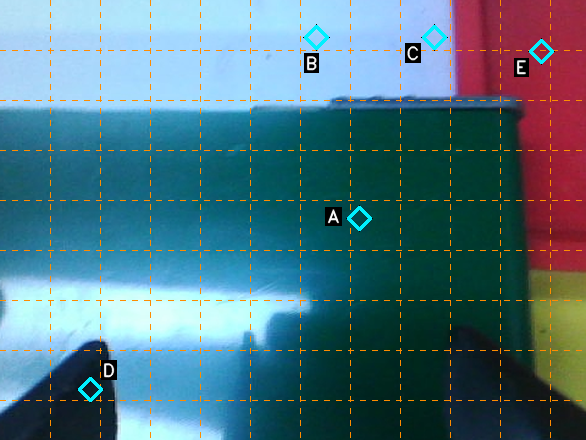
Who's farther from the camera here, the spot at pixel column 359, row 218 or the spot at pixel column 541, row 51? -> The spot at pixel column 541, row 51 is further.
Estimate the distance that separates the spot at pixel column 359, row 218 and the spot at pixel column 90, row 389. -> Best guess: 16 centimetres.
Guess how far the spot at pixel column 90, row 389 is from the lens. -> That's 10 centimetres.
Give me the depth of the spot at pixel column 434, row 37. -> 33 centimetres or so.
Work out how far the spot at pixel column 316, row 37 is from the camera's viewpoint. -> The spot at pixel column 316, row 37 sits about 33 centimetres away.
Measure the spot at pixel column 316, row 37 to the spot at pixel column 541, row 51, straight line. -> Best guess: 12 centimetres.
